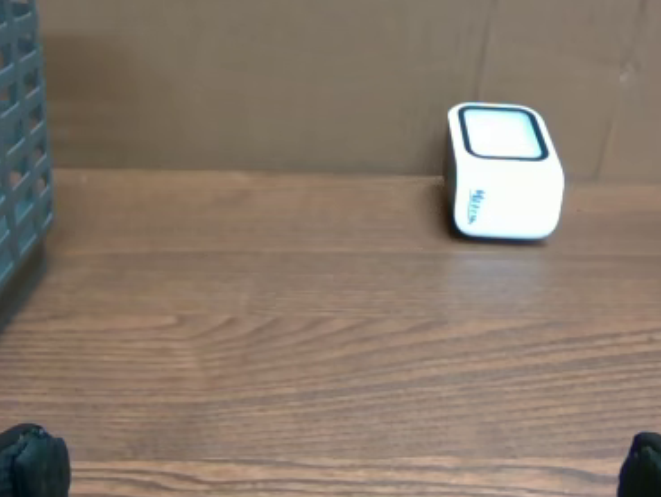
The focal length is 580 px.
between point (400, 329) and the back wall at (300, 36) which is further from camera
the back wall at (300, 36)
